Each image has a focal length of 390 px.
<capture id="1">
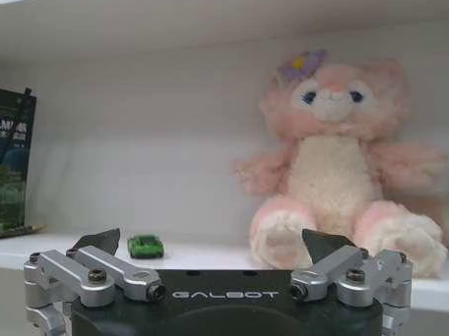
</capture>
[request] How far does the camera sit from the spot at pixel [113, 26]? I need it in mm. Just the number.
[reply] 555
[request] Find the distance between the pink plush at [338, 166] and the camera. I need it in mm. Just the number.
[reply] 466
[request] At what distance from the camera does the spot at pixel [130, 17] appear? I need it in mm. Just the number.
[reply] 525
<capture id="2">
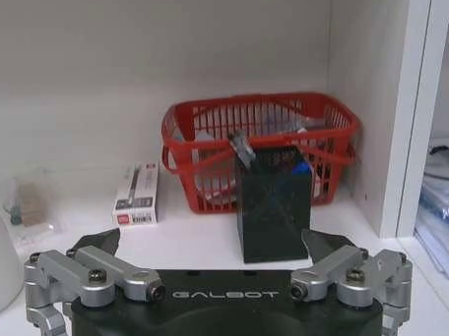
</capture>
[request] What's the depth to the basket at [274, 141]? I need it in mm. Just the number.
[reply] 450
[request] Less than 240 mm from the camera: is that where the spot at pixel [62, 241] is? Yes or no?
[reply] No
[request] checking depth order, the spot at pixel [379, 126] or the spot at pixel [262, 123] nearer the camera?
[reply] spot at pixel [379, 126]
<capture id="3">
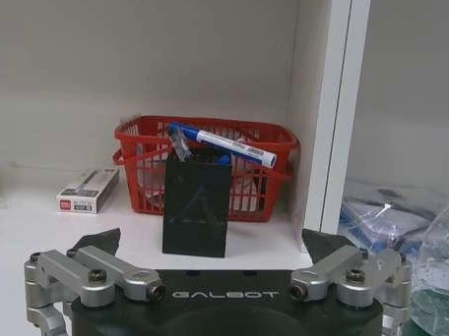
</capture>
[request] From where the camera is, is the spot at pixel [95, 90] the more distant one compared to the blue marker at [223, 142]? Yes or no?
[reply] Yes
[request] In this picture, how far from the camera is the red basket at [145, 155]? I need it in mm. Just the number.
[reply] 481
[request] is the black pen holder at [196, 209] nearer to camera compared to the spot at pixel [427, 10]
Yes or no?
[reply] Yes
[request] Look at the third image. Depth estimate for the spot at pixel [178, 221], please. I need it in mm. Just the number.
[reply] 425
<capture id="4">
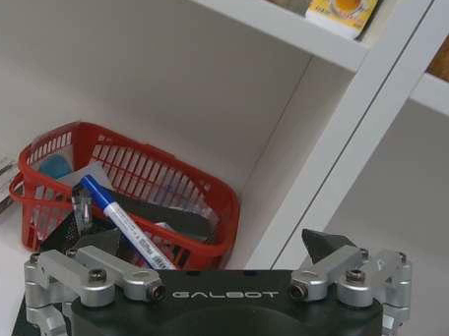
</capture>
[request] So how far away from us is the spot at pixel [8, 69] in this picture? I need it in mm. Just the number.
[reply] 528
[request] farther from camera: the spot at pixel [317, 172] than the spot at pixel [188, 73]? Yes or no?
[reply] No
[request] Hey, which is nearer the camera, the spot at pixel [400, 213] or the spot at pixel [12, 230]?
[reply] spot at pixel [12, 230]
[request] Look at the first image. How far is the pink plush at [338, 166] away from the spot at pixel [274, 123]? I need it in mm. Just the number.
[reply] 109
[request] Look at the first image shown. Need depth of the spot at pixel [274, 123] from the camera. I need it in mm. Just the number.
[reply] 530
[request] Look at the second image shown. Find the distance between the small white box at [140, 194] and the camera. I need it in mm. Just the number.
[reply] 536
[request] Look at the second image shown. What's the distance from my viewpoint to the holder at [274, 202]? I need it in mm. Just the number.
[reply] 400
